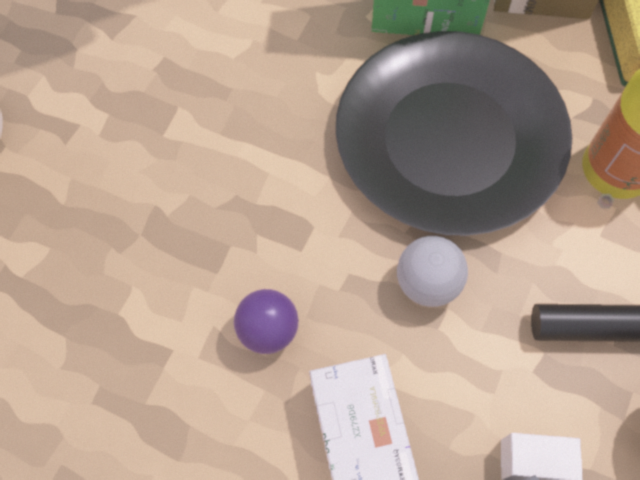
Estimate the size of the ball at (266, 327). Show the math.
True span: about 4.1 cm
Endpoints: (266, 289), (266, 353)
Span in pixels = 353 - 289 = 64 px
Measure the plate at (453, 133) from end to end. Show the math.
True span: about 17.2 cm
Endpoints: (335, 133), (571, 133)
Span in pixels = 571 - 335 = 236 px
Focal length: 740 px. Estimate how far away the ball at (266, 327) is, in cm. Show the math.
Depth = focal length * true span / span in pixels = 740 * 4.1 / 64 = 47.4 cm
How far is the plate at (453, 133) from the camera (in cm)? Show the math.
Depth = focal length * true span / span in pixels = 740 * 17.2 / 236 = 53.9 cm
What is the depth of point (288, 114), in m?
0.571
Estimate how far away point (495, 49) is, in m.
0.571
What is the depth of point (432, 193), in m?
0.539
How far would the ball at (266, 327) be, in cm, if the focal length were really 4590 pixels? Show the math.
Depth = focal length * true span / span in pixels = 4590 * 4.1 / 64 = 294.0 cm
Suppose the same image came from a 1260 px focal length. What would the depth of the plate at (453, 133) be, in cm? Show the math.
Depth = focal length * true span / span in pixels = 1260 * 17.2 / 236 = 91.8 cm
